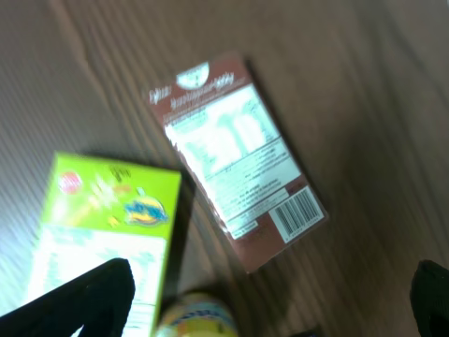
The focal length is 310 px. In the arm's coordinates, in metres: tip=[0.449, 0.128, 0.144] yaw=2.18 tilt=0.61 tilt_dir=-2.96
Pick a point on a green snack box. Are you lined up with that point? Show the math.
Green snack box: at (110, 202)
Spot straight below the gripper: (214, 227)
Error right in the image ≈ -0.072 m
Error up in the image ≈ 0.020 m
Image right, in the arm's axes = (cos(yaw), sin(yaw)) = (cos(2.18), sin(2.18)) = (-0.572, 0.820)
Image up, in the arm's axes = (-sin(yaw), cos(yaw)) = (-0.820, -0.572)
Move = error right × image right + error up × image up = -0.072 × (-0.572, 0.820) + 0.020 × (-0.820, -0.572) = (0.025, -0.070) m
Goal = tip + move = (0.449, 0.128) + (0.025, -0.070) = (0.474, 0.058) m
Length of the move = √(0.025² + (-0.070)²) = 0.074 m
Lined up (within 0.02 m)? 0.074 ≥ 0.02, so no
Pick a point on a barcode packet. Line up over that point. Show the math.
Barcode packet: at (210, 111)
Spot straight below the gripper: (214, 227)
Error right in the image ≈ -0.009 m
Error up in the image ≈ 0.085 m
Image right, in the arm's axes = (cos(yaw), sin(yaw)) = (cos(2.18), sin(2.18)) = (-0.572, 0.820)
Image up, in the arm's axes = (-sin(yaw), cos(yaw)) = (-0.820, -0.572)
Move = error right × image right + error up × image up = -0.009 × (-0.572, 0.820) + 0.085 × (-0.820, -0.572) = (-0.065, -0.056) m
Goal = tip + move = (0.449, 0.128) + (-0.065, -0.056) = (0.384, 0.072) m
Length of the move = √((-0.065)² + (-0.056)²) = 0.086 m
Lined up before moving (within 0.02 m)? 0.086 ≥ 0.02, so no
